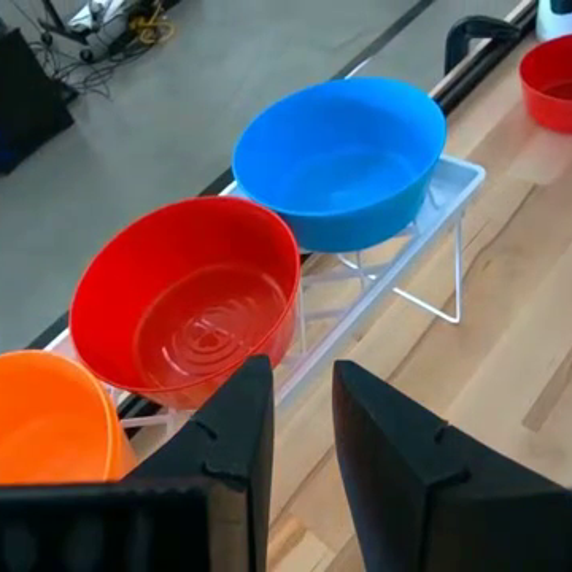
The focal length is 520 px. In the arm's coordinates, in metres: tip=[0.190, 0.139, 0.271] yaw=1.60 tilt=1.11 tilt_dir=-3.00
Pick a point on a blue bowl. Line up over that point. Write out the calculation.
Blue bowl: pixel (339, 150)
Where the gripper would land: below the image
Gap right in the image ≈ 0.019 m
Gap up in the image ≈ 0.242 m
Image right, in the arm's axes = (cos(yaw), sin(yaw)) = (cos(1.60), sin(1.60)) = (-0.029, 1.000)
Image up, in the arm's axes = (-sin(yaw), cos(yaw)) = (-1.000, -0.029)
Move = gap right × image right + gap up × image up = 0.019 × (-0.029, 1.000) + 0.242 × (-1.000, -0.029) = (-0.243, 0.012) m
Goal = tip + move = (0.190, 0.139) + (-0.243, 0.012) = (-0.053, 0.151) m
Length of the move = √((-0.243)² + 0.012²) = 0.243 m
Lined up to begin with (within 0.02 m)? 0.243 ≥ 0.02, so no
